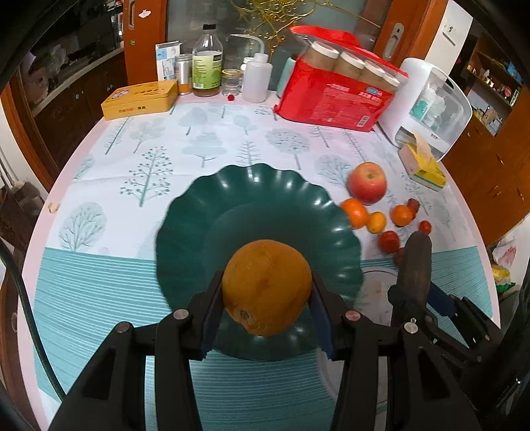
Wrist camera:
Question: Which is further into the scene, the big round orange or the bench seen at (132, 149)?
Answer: the bench

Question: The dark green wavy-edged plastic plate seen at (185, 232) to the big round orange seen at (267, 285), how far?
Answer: roughly 16.1 centimeters

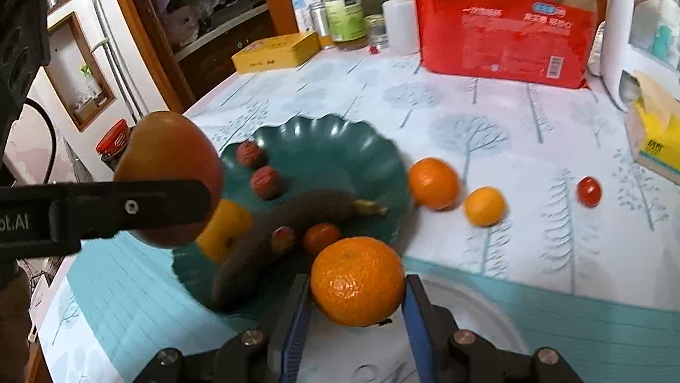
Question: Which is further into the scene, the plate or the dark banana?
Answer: the plate

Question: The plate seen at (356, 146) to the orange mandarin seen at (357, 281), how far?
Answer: roughly 21.4 centimeters

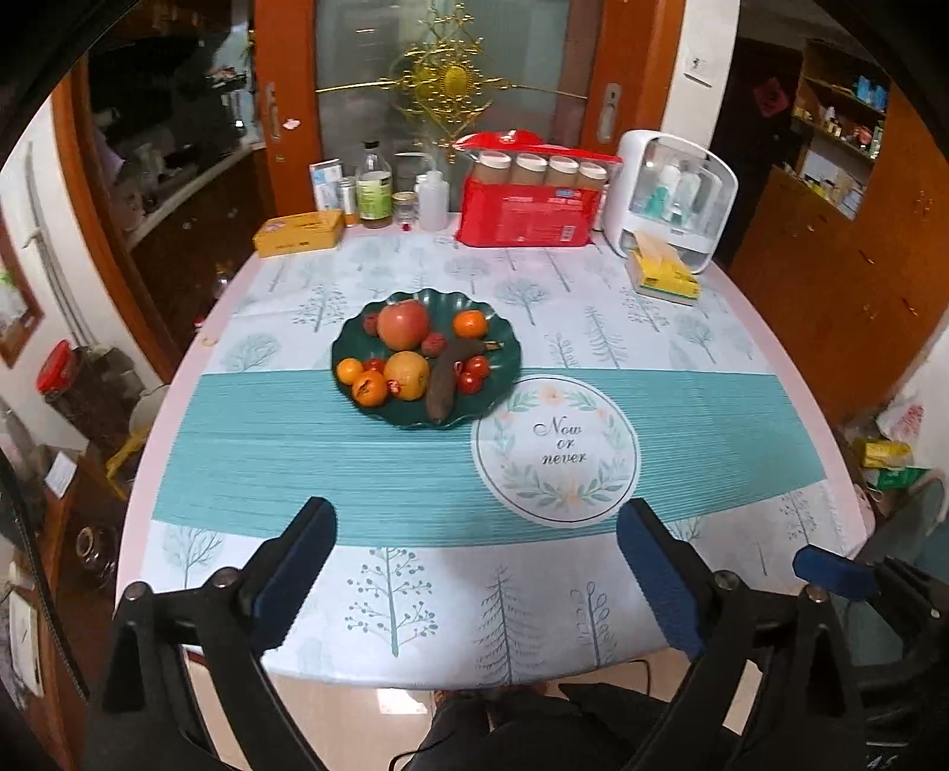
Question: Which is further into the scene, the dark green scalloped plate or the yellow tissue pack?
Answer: the yellow tissue pack

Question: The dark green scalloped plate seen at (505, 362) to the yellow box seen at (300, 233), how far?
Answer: roughly 50.6 centimeters

